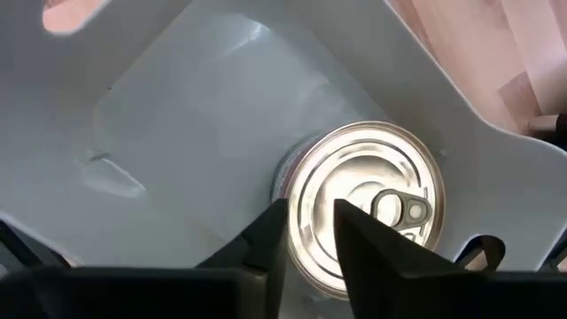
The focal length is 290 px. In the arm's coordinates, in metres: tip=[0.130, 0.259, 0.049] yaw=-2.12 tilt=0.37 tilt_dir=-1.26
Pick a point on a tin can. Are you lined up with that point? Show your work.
Tin can: at (355, 162)
Where the gripper would land: (310, 208)
Gap right in the image ≈ 0.020 m
Gap up in the image ≈ 0.017 m
Image right, in the arm's axes = (cos(yaw), sin(yaw)) = (cos(-2.12), sin(-2.12)) = (-0.522, -0.853)
Image up, in the arm's axes = (-sin(yaw), cos(yaw)) = (0.853, -0.522)
Move = gap right × image right + gap up × image up = 0.020 × (-0.522, -0.853) + 0.017 × (0.853, -0.522) = (0.004, -0.026) m
Target = tip + move = (0.130, 0.259) + (0.004, -0.026) = (0.134, 0.233) m
Length of the move = √(0.004² + (-0.026)²) = 0.026 m
Lined up (within 0.02 m)? 0.026 ≥ 0.02, so no
